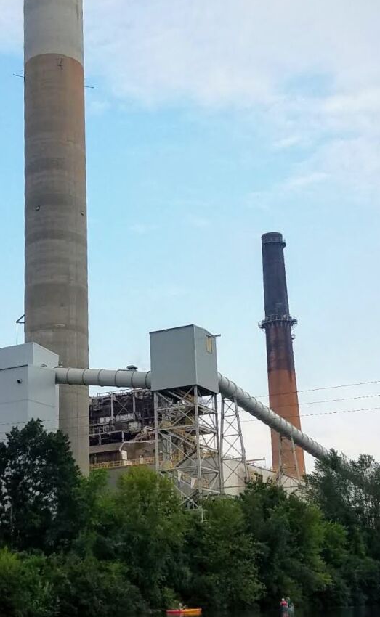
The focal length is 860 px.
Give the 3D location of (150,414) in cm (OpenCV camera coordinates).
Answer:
(-318, 838, 6772)

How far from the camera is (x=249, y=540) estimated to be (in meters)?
48.4

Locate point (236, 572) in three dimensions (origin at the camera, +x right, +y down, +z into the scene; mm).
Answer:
(2523, 14397, 46672)

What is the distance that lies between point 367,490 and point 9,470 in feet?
102

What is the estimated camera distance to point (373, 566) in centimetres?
5961

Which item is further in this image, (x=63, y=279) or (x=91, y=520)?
(x=63, y=279)

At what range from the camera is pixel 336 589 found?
55.1 m

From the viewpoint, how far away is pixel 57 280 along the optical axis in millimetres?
63125

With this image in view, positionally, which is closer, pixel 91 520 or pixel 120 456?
pixel 91 520

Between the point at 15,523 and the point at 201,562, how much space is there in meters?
10.8

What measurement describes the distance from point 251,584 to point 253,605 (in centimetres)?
180

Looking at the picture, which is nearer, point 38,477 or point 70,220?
point 38,477

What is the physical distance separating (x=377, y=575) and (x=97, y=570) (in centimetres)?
2747

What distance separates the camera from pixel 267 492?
55649 millimetres

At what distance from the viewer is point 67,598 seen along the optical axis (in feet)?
122

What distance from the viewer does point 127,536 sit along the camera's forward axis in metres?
44.3

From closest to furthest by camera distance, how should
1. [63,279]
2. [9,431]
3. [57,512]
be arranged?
[57,512], [9,431], [63,279]

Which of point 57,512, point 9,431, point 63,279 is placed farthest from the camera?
point 63,279

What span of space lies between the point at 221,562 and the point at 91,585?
11.1 meters

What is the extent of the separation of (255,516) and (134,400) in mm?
17778

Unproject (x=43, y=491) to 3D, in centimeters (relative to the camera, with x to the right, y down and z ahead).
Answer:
(-774, 964, 4478)

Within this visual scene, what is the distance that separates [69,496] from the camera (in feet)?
145

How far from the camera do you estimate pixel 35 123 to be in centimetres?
6667
